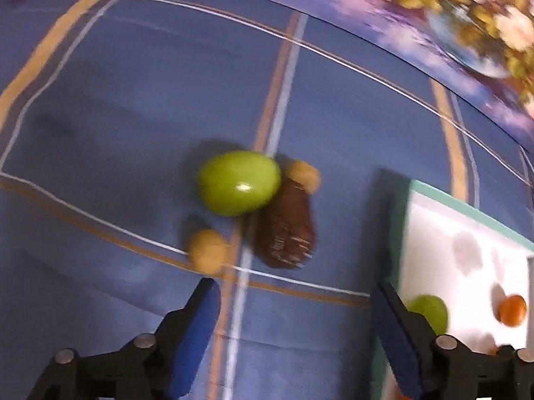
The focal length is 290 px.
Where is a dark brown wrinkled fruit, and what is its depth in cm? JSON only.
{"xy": [286, 237], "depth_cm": 17.0}
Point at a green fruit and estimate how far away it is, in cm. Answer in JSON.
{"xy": [240, 181], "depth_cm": 16.7}
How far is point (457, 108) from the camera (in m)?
0.347
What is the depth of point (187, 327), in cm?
7.9
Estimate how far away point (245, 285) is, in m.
0.180
